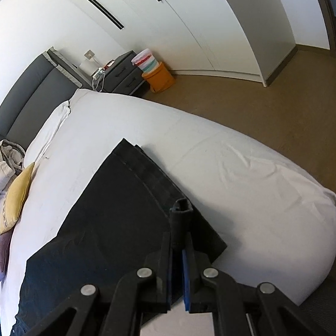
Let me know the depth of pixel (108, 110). The depth is 55.2 centimeters.
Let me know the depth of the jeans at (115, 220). The depth is 19.3 centimeters.
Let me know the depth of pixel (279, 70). The depth is 104.0 centimeters.
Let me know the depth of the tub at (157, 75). The depth is 165.5 centimeters.
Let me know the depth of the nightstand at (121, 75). The depth is 169.3 centimeters.
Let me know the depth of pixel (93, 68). The depth is 179.6 centimeters.
